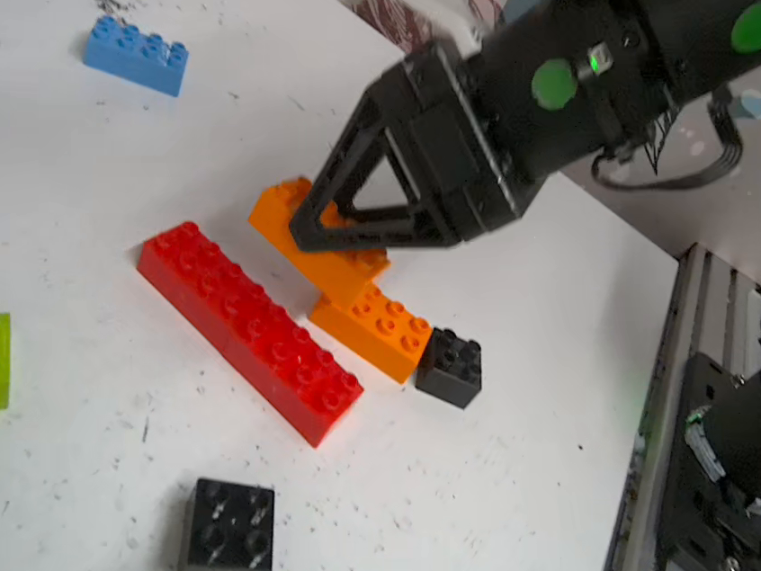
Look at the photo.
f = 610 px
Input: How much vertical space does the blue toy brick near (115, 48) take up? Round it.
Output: 1 in
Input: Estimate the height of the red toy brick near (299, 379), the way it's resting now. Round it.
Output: 1 in
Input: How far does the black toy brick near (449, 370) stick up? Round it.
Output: 1 in
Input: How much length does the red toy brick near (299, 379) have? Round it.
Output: 5 in
